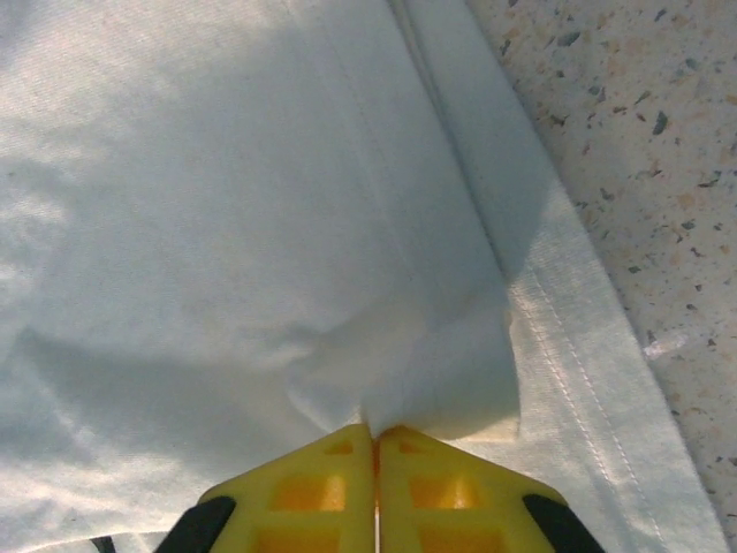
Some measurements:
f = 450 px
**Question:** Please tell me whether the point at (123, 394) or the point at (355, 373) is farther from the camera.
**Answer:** the point at (123, 394)

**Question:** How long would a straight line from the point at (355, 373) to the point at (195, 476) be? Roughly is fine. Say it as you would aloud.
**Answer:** three inches

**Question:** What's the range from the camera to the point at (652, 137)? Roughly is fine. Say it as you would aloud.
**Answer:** four inches

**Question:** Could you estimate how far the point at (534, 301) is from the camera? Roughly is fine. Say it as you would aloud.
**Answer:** four inches

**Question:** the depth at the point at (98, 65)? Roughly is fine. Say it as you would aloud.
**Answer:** five inches

